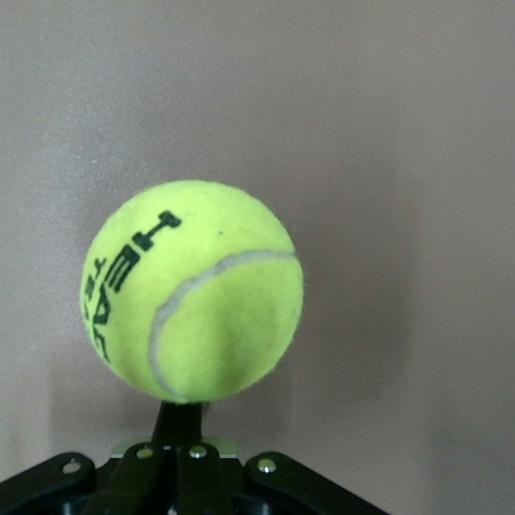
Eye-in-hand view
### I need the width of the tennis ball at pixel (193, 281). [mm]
62 millimetres.

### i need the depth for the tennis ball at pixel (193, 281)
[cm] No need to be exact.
10 centimetres.

